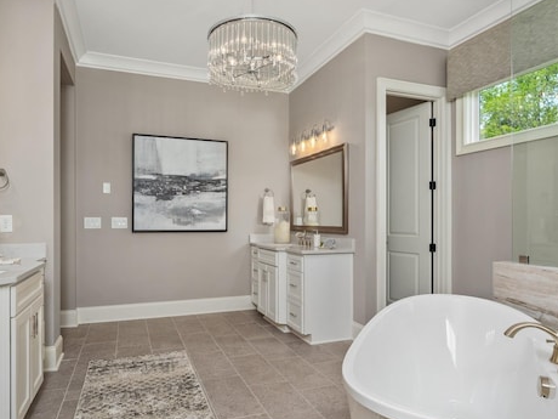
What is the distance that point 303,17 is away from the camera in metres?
3.52

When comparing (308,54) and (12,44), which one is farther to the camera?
(308,54)

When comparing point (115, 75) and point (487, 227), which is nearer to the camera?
point (487, 227)

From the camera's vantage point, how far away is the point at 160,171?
171 inches

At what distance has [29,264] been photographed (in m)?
2.28

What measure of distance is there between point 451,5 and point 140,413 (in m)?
3.93

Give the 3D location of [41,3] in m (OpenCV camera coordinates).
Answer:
(-1.76, -1.53, 2.79)

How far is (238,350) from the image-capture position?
10.7ft

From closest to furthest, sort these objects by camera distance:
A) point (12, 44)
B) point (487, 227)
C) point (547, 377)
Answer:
point (547, 377) < point (12, 44) < point (487, 227)

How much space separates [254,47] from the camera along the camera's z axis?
272 cm

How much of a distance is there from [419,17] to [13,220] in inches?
149

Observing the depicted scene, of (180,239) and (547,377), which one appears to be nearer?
(547,377)

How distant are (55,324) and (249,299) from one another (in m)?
2.35

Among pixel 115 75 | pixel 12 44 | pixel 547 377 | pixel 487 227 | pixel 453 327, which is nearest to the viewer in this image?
pixel 547 377

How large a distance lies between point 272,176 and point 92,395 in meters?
3.24

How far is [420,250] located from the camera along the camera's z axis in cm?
400

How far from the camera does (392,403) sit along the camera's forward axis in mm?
1130

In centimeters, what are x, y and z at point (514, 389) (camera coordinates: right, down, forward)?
(113, 86, 180)

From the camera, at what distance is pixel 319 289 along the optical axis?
354 cm

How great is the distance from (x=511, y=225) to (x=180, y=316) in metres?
3.47

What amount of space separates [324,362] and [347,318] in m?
0.70

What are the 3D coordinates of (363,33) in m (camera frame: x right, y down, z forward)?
(0.76, -1.60, 3.54)

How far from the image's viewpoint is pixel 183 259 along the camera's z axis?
4455mm
